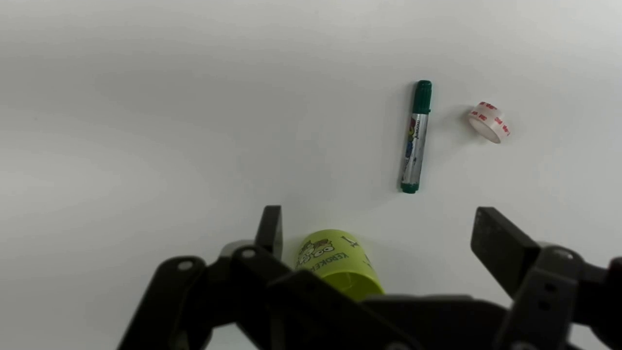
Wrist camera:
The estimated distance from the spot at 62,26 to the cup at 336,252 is 33.5cm.
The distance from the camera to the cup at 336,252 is 35.0cm.
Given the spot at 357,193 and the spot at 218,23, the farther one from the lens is the spot at 357,193.
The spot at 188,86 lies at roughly 35.8cm from the camera.
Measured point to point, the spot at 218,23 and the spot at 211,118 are 9.2cm apart.
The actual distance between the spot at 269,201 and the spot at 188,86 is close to 14.6cm.
